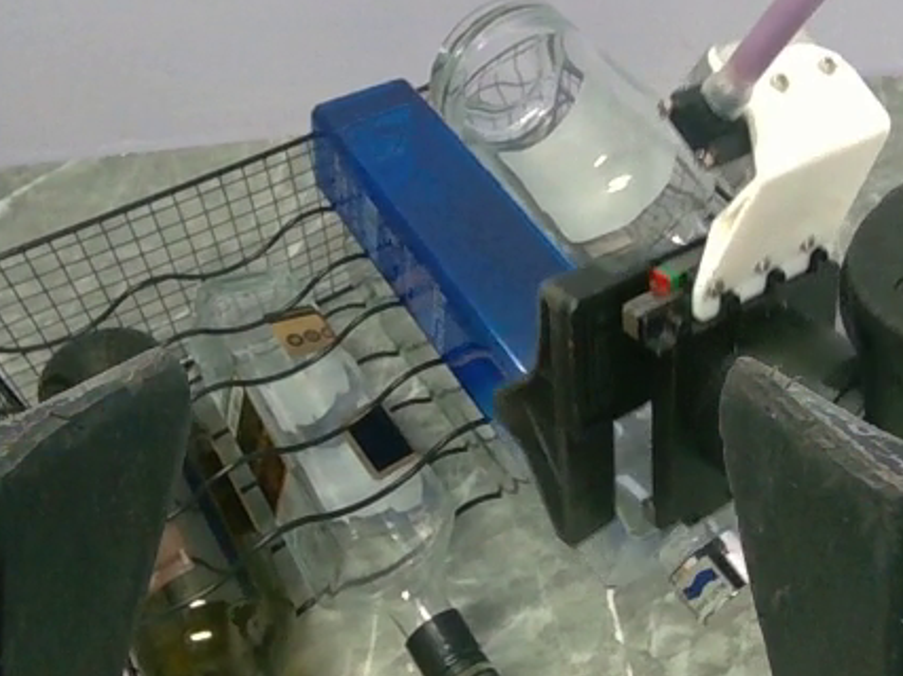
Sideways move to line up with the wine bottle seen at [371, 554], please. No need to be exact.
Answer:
2 in to the left.
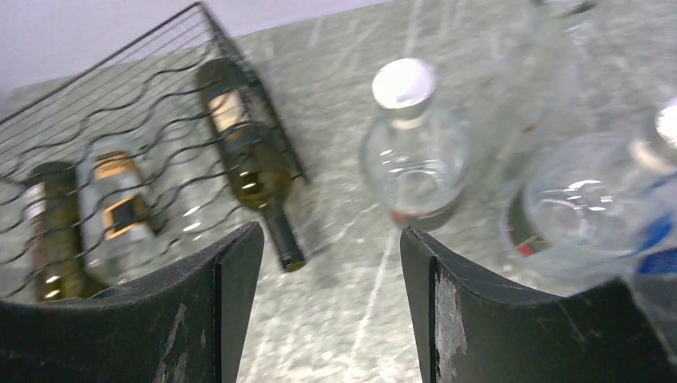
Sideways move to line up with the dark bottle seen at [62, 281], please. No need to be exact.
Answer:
13 in to the left.
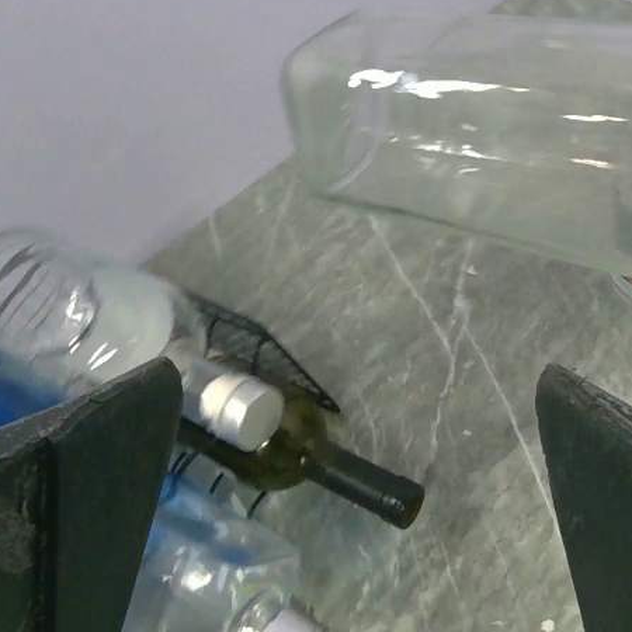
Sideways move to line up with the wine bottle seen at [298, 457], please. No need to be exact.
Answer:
2 in to the left.
